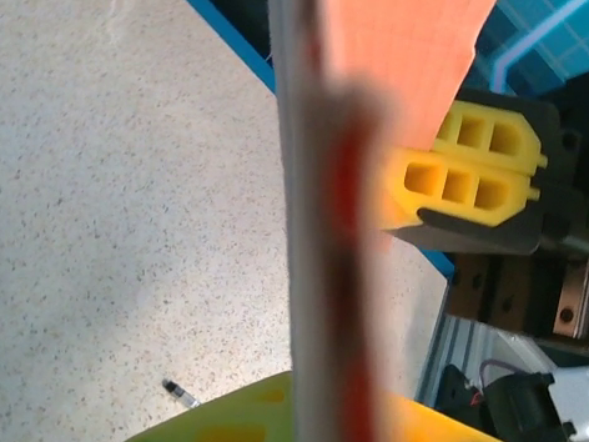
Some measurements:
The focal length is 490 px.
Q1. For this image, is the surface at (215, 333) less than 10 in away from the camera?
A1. no

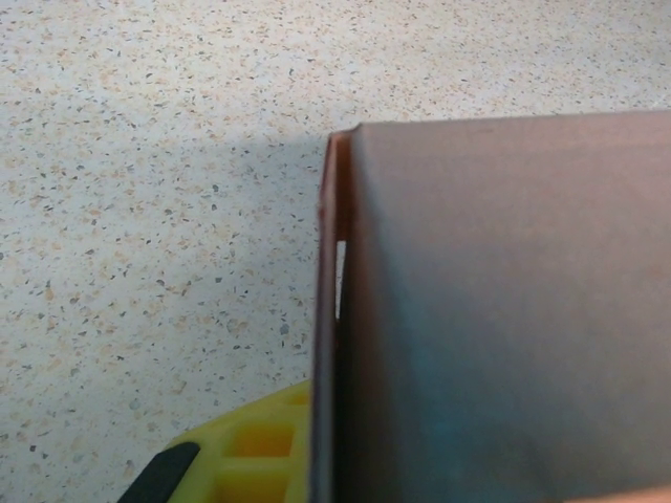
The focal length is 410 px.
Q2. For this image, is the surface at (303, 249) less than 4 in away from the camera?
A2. no

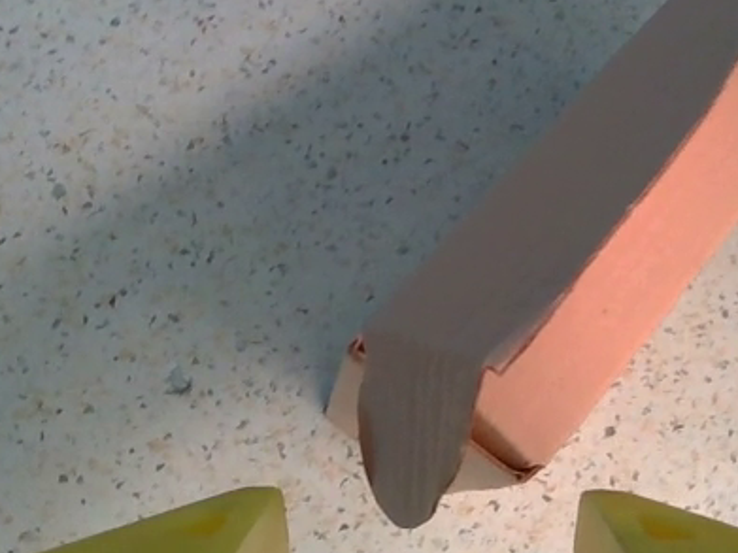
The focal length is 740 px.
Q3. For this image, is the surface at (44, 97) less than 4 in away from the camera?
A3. no

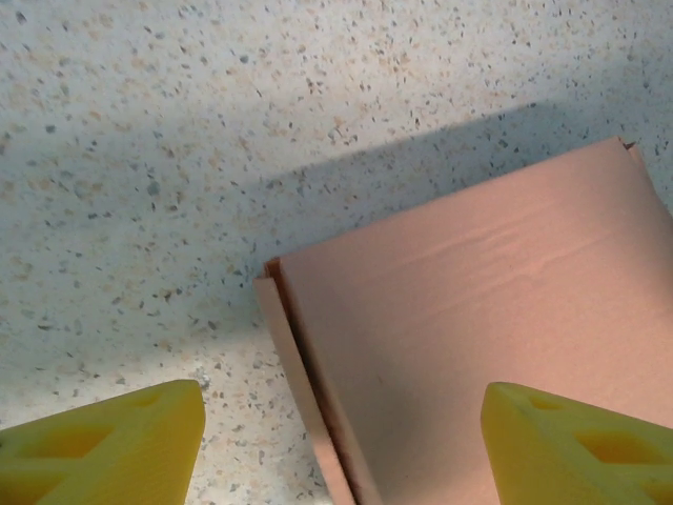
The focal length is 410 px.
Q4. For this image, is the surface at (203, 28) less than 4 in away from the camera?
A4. no

